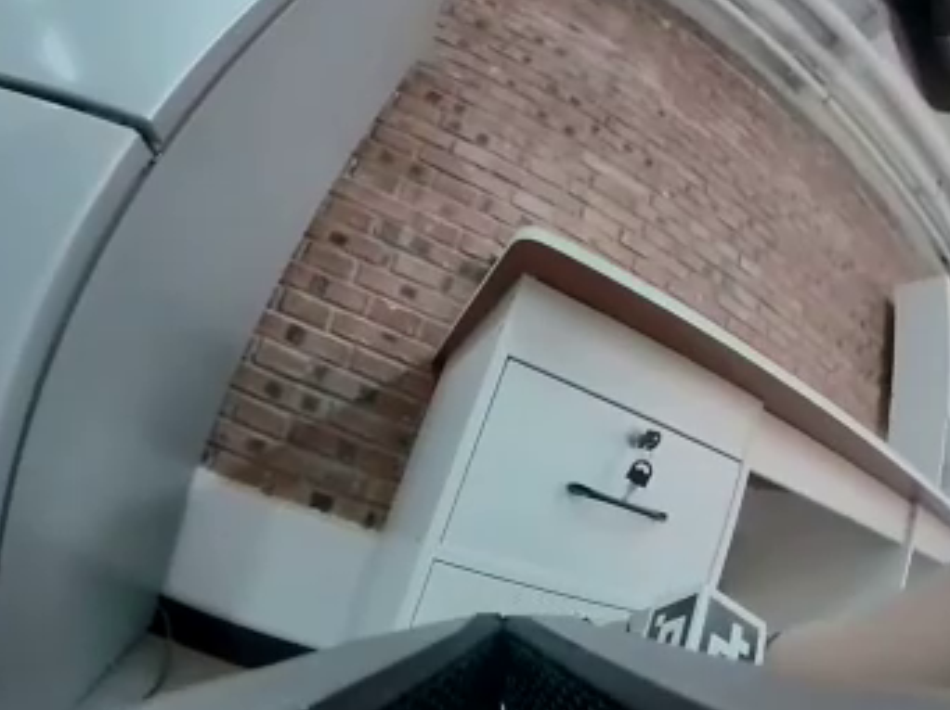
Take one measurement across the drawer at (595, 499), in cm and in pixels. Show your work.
Actual size ≈ 18.4 cm
Opposite edges: (559, 589), (630, 413)
Apparent size = √((630 - 559)² + (589 - 413)²) = 190 px
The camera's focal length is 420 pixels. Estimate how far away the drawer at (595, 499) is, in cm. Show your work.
Distance = focal length × actual size / apparent size = 420 × 18.4 / 190 = 40.7 cm
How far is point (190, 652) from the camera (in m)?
0.649
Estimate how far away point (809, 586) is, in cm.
74.6
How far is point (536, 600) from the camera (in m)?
0.367
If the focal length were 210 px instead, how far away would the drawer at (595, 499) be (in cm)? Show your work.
Distance = focal length × actual size / apparent size = 210 × 18.4 / 190 = 20.3 cm
